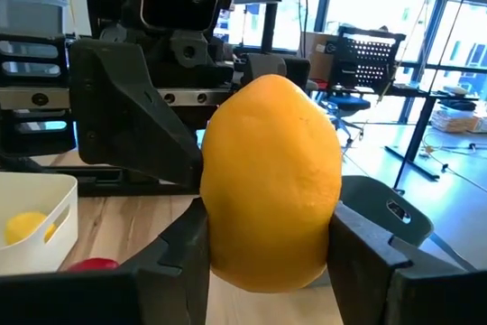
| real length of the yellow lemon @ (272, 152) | 71 millimeters. |
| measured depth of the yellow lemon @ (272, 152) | 86 millimeters. |
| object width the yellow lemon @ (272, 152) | 45 millimeters. |
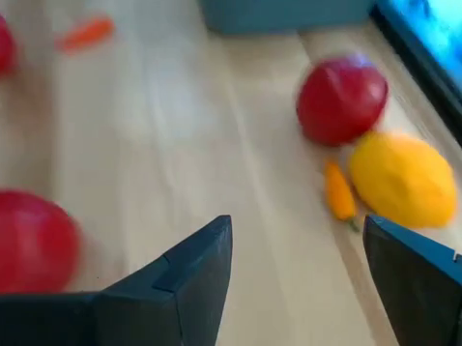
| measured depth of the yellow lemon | 194 millimeters. |
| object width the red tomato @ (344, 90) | 69 millimeters. |
